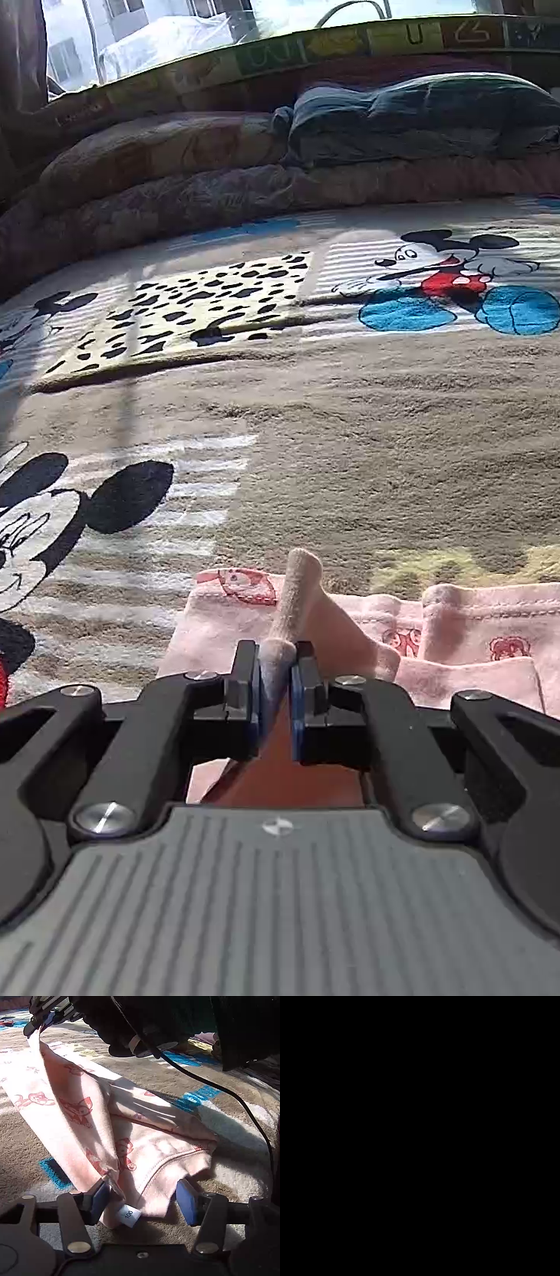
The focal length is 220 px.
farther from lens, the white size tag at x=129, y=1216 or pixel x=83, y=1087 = pixel x=83, y=1087
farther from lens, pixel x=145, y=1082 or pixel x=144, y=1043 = pixel x=145, y=1082
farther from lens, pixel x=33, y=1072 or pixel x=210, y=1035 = pixel x=210, y=1035
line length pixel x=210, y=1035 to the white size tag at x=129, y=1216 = 0.86 m
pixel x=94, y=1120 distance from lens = 0.20 m
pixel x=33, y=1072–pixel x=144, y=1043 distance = 0.18 m
